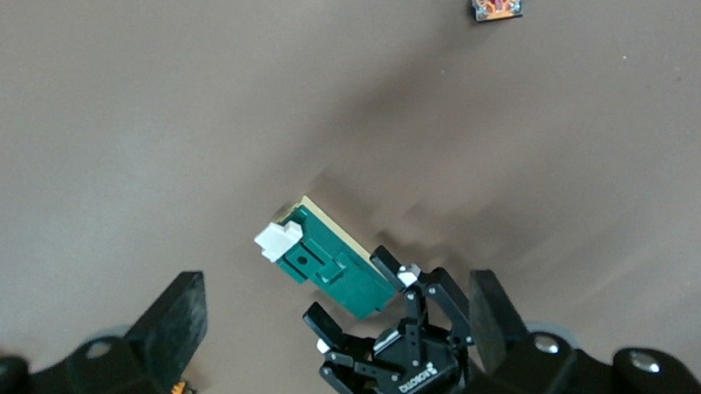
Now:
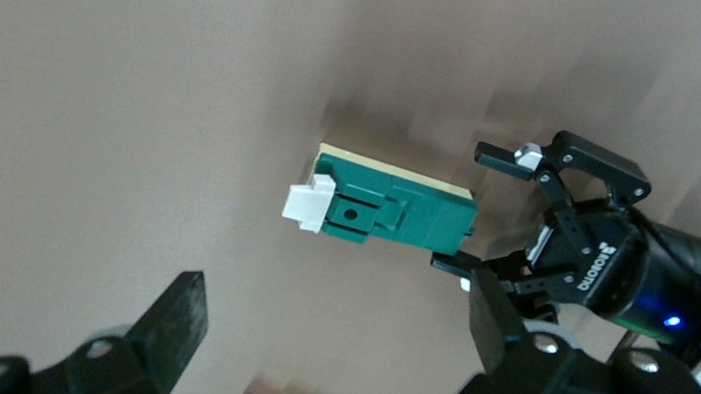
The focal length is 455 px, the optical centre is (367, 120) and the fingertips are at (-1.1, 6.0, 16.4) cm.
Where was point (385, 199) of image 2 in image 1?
[331, 260]
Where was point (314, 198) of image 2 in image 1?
[282, 238]
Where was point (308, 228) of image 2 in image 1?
[268, 256]
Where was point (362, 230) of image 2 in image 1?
[305, 274]
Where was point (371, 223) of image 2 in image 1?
[313, 272]
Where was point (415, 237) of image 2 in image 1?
[339, 294]
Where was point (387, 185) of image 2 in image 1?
[337, 250]
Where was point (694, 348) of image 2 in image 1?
out of view
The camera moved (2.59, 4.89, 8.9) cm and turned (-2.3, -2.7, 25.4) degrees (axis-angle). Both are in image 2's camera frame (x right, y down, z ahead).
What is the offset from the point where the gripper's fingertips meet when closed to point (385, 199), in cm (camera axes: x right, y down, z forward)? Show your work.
Match in image 1: (331, 260)
Lens distortion: small
With the camera's turn undone = (331, 260) rotated by (2.3, 2.7, -25.4) degrees = (411, 238)
Shift in y = 238 - 199 = 39 px
Pixels from centre = 238 - 120 = 118 px
Depth = (focal length * move down - pixels from centre * move ahead) / shift = (455 * 4.89 - 118 * 8.9) / 39 = (2224.95 - 1050.2) / 39 = 1174.75 / 39 = 30.1 cm
Right of the camera = (x - centre x) * depth / focal length = (385 - 367) * 30.1 / 455 = 1.2 cm
Down from the camera = (y - centre y) * depth / focal length = (199 - 120) * 30.1 / 455 = 5.2 cm
From the fingertips = (right, down, depth) - fingertips = (1.2, 5.2, 30.1) - (-1.1, 6.0, 16.4) = (2.3, -0.8, 13.7) cm
Between the fingers? no
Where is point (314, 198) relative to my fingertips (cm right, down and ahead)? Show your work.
Match in image 1: (282, 238)
Lens distortion: small
With the camera's turn undone = (282, 238) rotated by (2.3, 2.7, -25.4) degrees = (358, 239)
Shift in x = 358 - 314 = 44 px
Pixels from centre = 358 - 367 = -9 px
Depth = (focal length * move right - pixels from centre * move ahead) / shift = (455 * 2.59 - (-9) * 8.9) / 44 = (1178.45 - (-80.1)) / 44 = 1258.55 / 44 = 28.6 cm
Right of the camera = (x - centre x) * depth / focal length = (314 - 367) * 28.6 / 455 = -3.3 cm
Down from the camera = (y - centre y) * depth / focal length = (198 - 120) * 28.6 / 455 = 4.9 cm
From the fingertips = (right, down, depth) - fingertips = (-3.3, 4.9, 28.6) - (-1.1, 6.0, 16.4) = (-2.2, -1.1, 12.2) cm
Between the fingers? no
